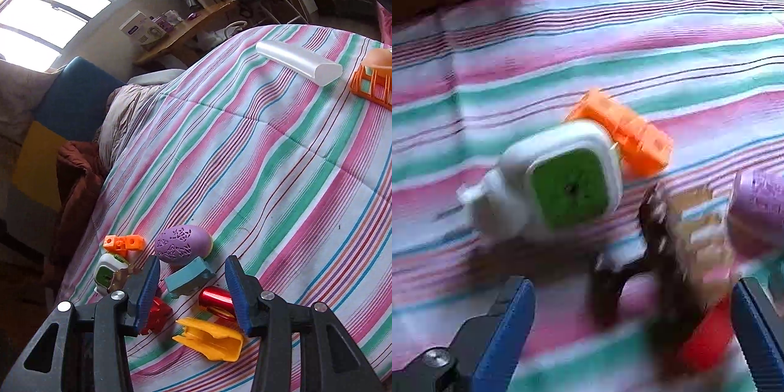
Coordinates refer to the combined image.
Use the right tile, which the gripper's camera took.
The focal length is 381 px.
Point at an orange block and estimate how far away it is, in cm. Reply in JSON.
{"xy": [628, 133], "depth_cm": 20.9}
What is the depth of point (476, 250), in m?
0.184
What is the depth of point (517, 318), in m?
0.092
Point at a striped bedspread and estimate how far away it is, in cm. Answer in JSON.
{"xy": [696, 46], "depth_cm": 31.4}
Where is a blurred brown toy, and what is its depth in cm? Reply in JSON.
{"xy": [677, 262], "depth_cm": 15.0}
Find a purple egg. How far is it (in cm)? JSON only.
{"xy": [783, 210], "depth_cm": 20.4}
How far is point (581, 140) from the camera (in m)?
0.174
